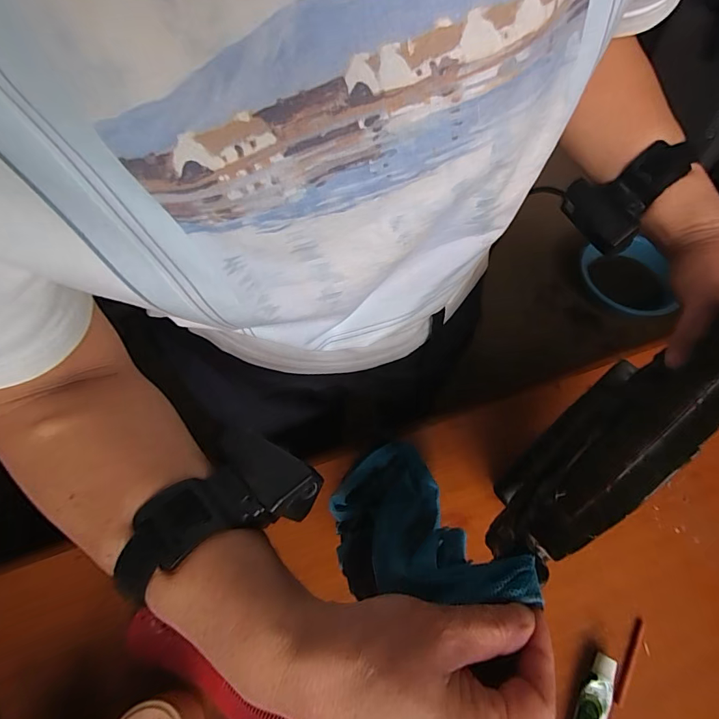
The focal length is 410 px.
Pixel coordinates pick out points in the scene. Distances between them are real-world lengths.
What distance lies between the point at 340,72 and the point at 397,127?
32 millimetres

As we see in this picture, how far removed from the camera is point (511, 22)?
0.16 metres

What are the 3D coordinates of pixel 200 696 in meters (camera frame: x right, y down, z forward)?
(-0.140, 0.303, 0.399)

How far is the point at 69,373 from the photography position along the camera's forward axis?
25.2 cm

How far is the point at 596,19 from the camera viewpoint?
17.9 cm

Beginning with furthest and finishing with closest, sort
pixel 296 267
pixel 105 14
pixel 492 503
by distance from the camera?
pixel 492 503 → pixel 296 267 → pixel 105 14

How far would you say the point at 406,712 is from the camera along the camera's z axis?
0.561 ft

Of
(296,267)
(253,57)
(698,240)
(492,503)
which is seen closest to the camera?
(253,57)

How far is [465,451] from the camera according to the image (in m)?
0.49

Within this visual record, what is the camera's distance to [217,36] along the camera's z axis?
150 millimetres

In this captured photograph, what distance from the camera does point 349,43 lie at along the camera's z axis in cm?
16.1

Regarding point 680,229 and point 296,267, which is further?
point 680,229

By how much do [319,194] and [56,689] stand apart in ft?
1.66

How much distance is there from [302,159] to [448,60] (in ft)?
0.24

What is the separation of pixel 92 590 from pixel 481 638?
1.426ft

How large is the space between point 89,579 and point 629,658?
1.790ft

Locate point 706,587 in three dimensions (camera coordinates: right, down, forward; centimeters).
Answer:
(35.9, 23.4, 40.3)

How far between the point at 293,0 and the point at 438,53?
59mm

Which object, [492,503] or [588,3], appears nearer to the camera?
[588,3]

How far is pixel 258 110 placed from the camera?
0.550 ft

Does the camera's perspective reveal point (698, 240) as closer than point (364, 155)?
No

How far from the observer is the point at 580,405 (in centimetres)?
43.7

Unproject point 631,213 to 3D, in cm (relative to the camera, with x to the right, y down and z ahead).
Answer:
(22.9, -12.4, 32.1)
